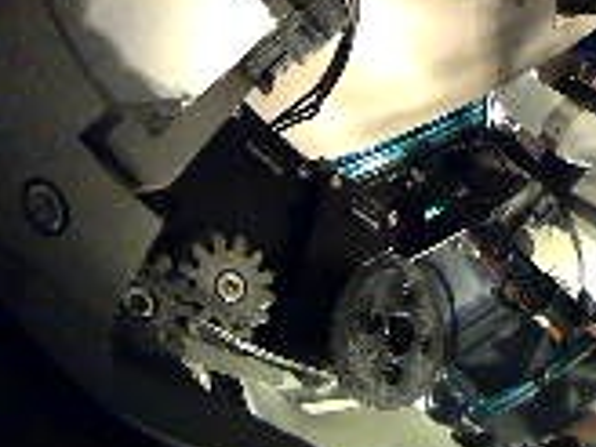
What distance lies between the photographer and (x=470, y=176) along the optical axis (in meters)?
0.50

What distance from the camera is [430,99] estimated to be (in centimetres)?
27.6

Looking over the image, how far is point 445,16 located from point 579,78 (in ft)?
8.53

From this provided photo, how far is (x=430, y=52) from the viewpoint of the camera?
0.715ft

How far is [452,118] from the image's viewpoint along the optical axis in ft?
1.48

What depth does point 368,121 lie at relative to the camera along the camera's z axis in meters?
0.29

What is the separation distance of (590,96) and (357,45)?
2380 mm

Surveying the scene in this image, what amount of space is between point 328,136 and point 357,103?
0.162 feet

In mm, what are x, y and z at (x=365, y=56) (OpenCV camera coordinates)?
(55, -141, 213)

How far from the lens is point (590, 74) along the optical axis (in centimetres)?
133.6

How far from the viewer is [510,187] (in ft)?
1.45

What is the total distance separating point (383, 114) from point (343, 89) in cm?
6.4

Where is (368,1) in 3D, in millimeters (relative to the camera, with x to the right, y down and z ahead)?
(48, -166, 166)

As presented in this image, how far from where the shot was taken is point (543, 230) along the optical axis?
9.616ft

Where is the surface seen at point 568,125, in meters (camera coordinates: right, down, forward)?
(0.403, -0.082, 0.297)

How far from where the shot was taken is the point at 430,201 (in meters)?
0.57

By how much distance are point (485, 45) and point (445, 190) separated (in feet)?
1.15
